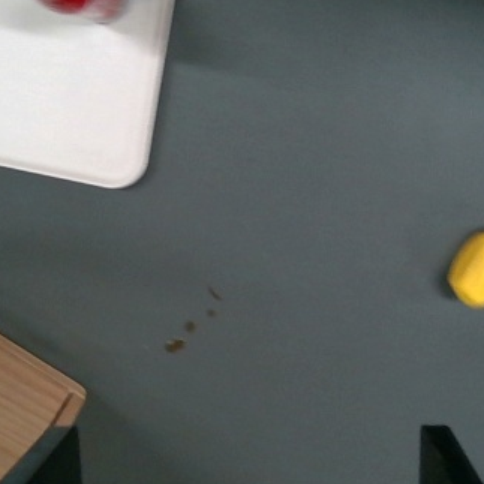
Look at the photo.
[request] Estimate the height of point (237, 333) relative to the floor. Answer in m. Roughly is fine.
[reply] 0.00 m
